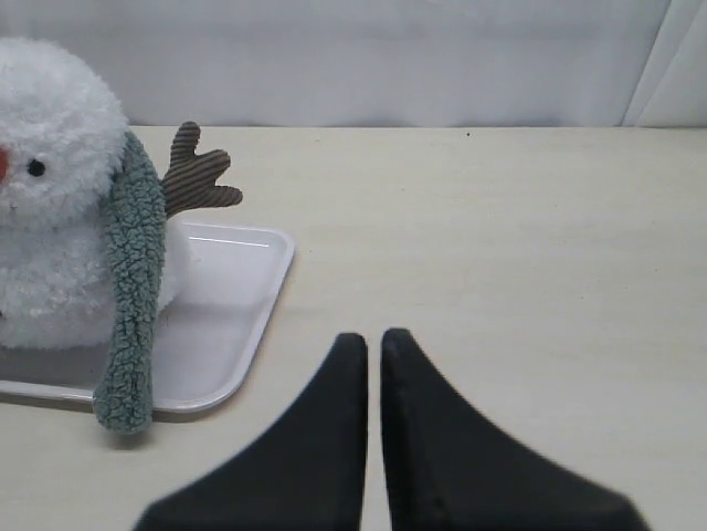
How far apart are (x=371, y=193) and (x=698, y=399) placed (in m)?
0.325

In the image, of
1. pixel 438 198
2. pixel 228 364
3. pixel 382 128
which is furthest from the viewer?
pixel 382 128

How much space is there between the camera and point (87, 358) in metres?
0.358

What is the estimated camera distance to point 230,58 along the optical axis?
25.81 inches

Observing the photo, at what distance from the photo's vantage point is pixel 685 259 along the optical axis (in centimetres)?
47.4

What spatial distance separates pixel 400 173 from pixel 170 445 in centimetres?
37.7

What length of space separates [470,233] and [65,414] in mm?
346

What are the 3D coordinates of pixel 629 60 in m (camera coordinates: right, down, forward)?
(0.331, -0.218, 0.657)

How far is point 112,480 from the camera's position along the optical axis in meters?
0.290

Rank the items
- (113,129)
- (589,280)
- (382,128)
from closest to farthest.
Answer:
(113,129) → (589,280) → (382,128)

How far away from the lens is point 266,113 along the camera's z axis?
2.285ft

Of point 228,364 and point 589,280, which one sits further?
point 589,280

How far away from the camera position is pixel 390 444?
0.331 ft

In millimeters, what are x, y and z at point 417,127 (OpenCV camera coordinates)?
(83, -148, 700)

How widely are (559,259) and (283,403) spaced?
27.1cm

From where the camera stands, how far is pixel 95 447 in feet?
1.004

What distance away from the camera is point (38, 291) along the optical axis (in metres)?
0.318

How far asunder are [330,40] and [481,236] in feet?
1.015

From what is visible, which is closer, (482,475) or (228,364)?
(482,475)

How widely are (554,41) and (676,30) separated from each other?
5.38 inches

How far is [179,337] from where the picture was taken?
384 mm

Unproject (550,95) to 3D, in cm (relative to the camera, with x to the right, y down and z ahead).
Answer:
(24.7, -18.3, 68.4)
